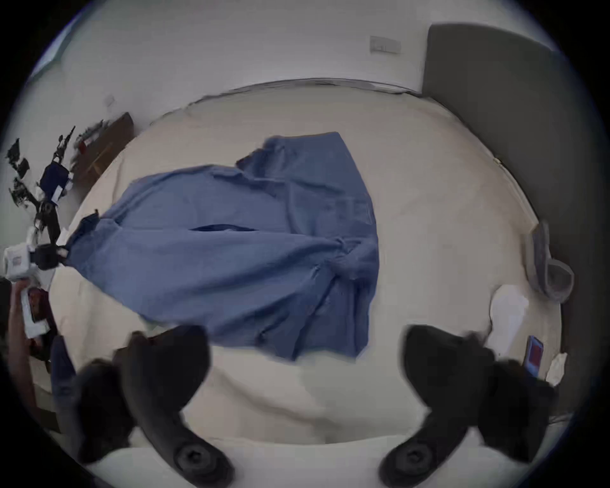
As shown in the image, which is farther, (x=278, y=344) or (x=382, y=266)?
(x=382, y=266)

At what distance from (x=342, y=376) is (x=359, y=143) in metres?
0.398

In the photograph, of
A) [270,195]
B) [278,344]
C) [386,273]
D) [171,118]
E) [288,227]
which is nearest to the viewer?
[278,344]

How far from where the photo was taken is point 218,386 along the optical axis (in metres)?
0.145

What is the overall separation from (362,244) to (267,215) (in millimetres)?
130

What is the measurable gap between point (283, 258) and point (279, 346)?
8.9 centimetres

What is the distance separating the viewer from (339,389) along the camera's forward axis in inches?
5.56

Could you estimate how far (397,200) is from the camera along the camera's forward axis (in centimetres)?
24.6

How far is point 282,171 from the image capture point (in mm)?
284

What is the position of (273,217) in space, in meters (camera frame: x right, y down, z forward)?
(-0.042, -0.037, 0.237)

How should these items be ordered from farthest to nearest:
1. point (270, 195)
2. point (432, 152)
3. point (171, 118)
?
point (171, 118)
point (432, 152)
point (270, 195)

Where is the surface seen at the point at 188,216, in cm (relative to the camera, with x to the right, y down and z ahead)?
(-19.7, -4.8, 26.2)

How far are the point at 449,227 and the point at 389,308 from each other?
0.163m

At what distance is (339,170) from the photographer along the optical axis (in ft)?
0.929

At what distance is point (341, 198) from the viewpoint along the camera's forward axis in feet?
0.802

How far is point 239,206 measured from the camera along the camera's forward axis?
256 millimetres

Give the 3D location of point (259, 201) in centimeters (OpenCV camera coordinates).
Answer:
(-6.7, -6.4, 25.8)

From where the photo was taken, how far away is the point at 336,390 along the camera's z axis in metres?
0.141

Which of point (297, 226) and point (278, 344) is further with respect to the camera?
point (297, 226)

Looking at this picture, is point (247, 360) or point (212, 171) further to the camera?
point (212, 171)

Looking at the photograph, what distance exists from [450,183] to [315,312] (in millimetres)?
339

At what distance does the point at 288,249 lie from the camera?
0.188 metres

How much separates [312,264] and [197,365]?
0.143 meters
